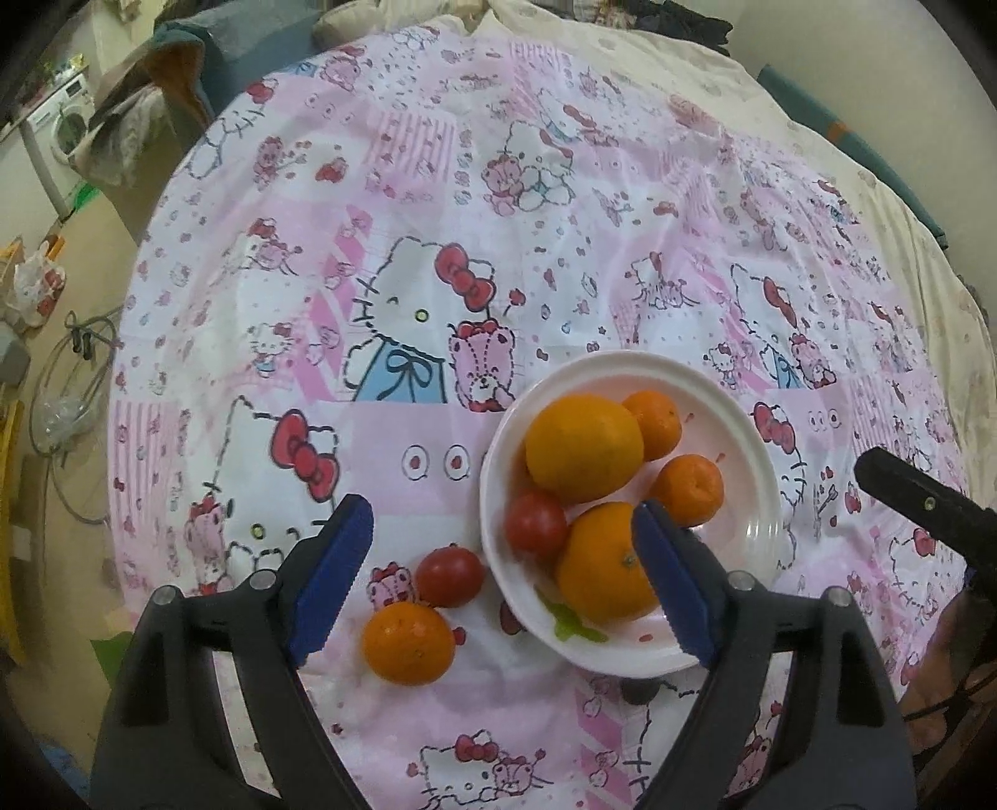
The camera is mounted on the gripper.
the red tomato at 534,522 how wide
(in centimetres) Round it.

Best guess: 3 cm.

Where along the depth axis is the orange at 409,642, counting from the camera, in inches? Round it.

5 in.

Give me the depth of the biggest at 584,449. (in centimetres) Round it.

The camera is 18 cm from the biggest at 584,449.

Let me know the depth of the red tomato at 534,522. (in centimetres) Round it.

I'd say 17 cm.

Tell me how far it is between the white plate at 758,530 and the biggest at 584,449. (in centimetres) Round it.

It comes to 15 cm.

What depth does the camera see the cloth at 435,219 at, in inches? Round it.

11 in from the camera.

